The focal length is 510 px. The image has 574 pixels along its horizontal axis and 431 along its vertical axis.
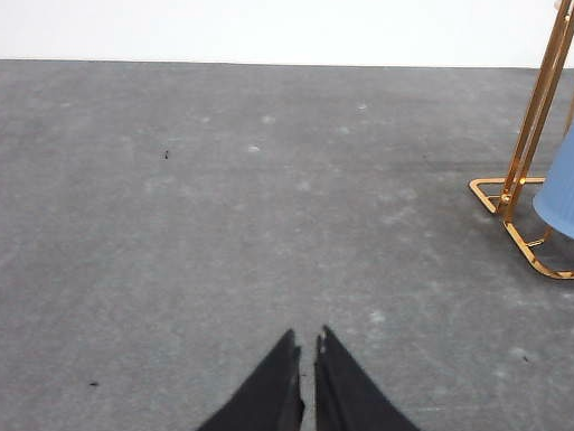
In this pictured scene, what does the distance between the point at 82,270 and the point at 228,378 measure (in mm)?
128

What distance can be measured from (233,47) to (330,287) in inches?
18.56

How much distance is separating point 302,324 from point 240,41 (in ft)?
1.639

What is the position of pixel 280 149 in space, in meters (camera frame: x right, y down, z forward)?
(-0.006, -0.062, 0.476)

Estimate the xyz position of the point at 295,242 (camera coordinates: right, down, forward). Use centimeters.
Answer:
(0.6, 1.9, 35.2)

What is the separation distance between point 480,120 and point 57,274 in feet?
1.463

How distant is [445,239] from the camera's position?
36.0 cm

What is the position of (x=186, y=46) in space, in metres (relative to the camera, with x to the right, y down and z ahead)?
(-0.133, -0.223, 0.684)

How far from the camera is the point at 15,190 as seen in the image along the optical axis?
39.9 cm

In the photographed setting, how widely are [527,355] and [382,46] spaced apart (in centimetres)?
52.7

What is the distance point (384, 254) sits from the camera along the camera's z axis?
34.3 cm

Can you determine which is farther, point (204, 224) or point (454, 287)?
point (204, 224)

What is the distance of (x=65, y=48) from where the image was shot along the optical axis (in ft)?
2.222

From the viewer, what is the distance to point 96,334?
0.277 metres

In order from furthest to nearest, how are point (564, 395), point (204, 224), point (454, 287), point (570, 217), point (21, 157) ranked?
point (21, 157), point (204, 224), point (454, 287), point (570, 217), point (564, 395)

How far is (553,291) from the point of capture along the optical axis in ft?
1.028

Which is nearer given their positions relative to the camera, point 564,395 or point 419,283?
point 564,395

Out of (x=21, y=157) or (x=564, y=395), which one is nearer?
(x=564, y=395)

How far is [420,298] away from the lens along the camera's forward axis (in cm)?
30.6

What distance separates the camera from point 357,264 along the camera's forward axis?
1.091 feet

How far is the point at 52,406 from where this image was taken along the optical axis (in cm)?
23.9

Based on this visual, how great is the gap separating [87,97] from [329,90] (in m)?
0.275

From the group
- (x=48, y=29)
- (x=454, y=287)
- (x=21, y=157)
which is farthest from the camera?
(x=48, y=29)
